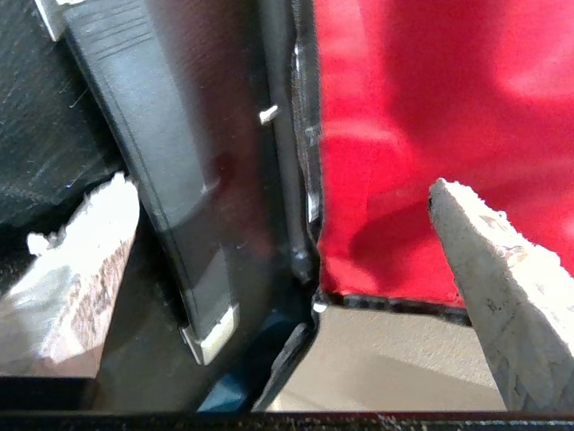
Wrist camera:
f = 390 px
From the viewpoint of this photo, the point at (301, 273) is 28.6 centimeters away.
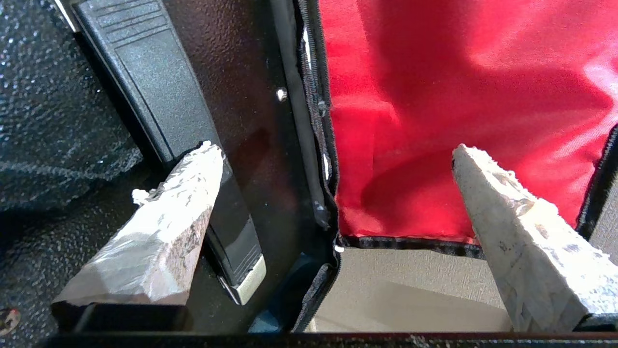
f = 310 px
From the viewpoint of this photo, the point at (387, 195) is 27.5 centimeters away.
